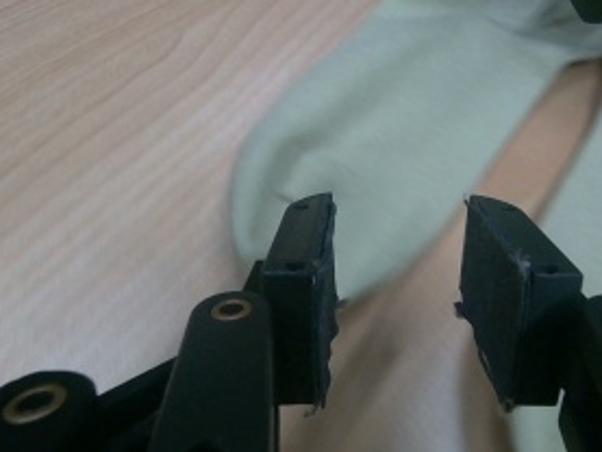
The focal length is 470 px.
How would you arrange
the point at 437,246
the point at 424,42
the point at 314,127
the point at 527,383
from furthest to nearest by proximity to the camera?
1. the point at 424,42
2. the point at 314,127
3. the point at 437,246
4. the point at 527,383

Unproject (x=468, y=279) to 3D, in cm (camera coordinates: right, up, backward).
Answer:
(3.5, -1.1, -9.6)

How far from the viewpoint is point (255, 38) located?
18.5 cm

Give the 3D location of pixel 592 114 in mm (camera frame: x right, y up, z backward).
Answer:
(113, 44, -170)

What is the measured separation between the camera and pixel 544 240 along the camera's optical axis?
3.07 inches

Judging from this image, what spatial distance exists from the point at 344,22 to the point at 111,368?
15.1 centimetres

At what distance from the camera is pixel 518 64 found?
0.18 meters

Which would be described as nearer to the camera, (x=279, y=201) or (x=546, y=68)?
(x=279, y=201)

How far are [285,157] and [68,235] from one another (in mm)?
69

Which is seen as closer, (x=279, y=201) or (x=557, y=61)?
(x=279, y=201)

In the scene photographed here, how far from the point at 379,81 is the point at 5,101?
130 mm

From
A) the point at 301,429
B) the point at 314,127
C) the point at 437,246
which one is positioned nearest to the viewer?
the point at 301,429

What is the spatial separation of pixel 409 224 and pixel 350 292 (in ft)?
0.10

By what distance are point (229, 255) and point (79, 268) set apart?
42mm

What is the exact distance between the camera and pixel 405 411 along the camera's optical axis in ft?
0.40

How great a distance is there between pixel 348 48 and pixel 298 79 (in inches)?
1.02

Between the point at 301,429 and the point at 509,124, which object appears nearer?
the point at 301,429

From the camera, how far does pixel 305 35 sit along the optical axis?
186 millimetres

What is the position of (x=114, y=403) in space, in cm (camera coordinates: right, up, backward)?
(-2.5, -2.4, -6.8)

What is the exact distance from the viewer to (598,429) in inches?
2.37

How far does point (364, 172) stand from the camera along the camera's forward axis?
0.16m

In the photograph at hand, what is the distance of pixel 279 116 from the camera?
0.17m

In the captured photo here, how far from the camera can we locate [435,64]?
7.12 inches
